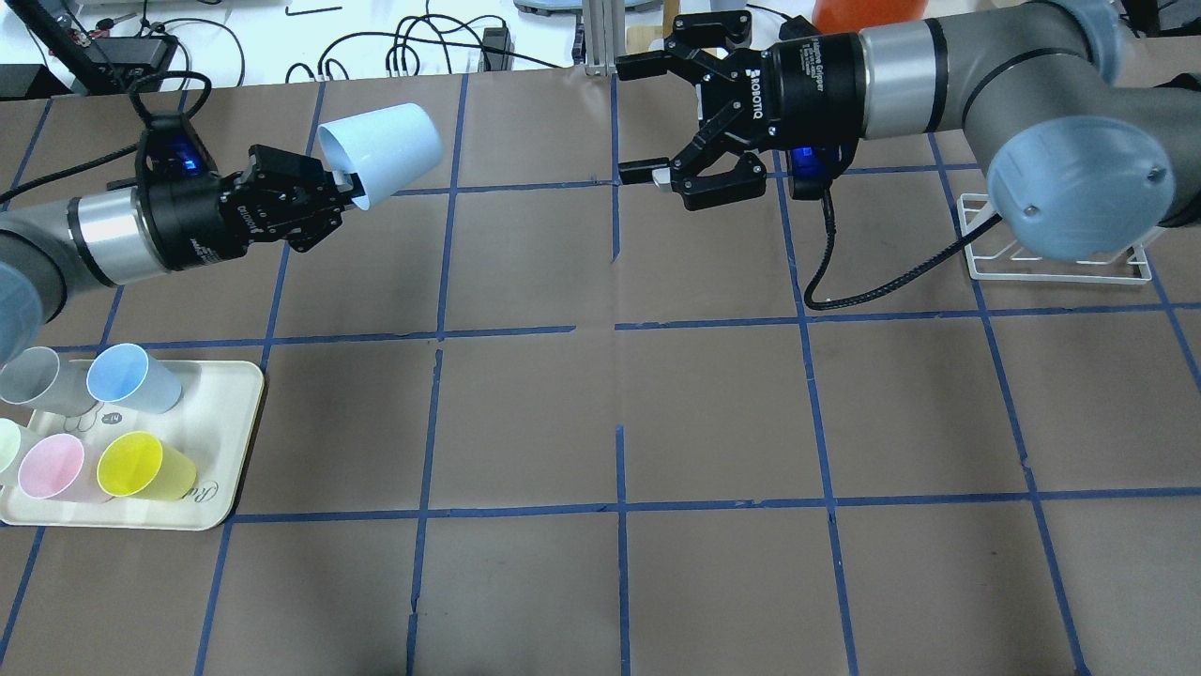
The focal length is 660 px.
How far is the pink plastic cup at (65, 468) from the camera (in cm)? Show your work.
Opposite edges: (62, 501), (68, 434)
Physical size: about 7.8 cm
Size in pixels = sqrt((68 - 62)^2 + (501 - 434)^2) = 67 px
Distance = focal length * physical size / size in pixels = 660 * 7.8 / 67 = 76.8 cm
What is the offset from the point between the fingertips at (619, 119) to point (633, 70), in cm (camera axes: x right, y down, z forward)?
1.1, -4.2, 1.1
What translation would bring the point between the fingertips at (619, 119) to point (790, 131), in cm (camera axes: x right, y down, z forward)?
11.7, 2.3, -4.3
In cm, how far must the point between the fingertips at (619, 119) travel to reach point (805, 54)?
13.9
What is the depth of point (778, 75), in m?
0.44
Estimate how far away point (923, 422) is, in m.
0.81
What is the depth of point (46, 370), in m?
0.84
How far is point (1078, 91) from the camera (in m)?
0.35
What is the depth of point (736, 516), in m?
0.77
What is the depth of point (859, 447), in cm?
80.0
